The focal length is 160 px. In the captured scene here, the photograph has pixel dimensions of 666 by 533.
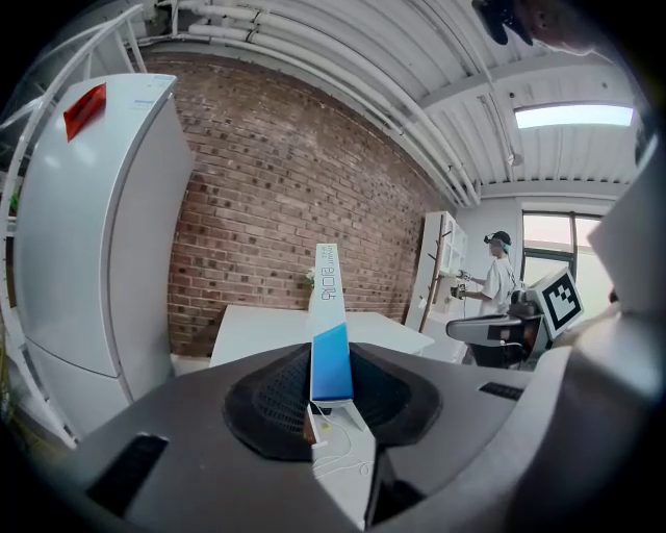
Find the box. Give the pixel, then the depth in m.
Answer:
(330, 323), 0.104 m

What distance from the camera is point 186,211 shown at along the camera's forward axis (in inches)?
25.67

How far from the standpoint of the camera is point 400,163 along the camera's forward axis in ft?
4.551

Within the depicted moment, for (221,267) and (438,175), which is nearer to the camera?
(221,267)

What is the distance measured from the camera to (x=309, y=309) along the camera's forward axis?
1022 millimetres

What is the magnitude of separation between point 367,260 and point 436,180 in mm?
1657

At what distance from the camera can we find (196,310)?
73.3 centimetres

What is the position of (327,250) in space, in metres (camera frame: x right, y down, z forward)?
(-0.002, -0.016, 0.145)

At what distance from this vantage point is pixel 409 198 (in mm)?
1496

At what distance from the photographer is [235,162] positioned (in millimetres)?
738

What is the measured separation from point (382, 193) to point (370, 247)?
20.19 inches

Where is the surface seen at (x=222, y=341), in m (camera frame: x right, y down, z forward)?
(-0.394, 0.272, 0.482)

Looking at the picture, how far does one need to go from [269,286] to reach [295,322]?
27.8 cm

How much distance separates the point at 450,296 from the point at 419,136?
1.839 m

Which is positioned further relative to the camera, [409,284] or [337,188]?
[409,284]

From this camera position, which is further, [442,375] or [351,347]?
[351,347]

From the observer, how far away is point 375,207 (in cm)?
127.2

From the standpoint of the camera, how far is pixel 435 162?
147.2 centimetres
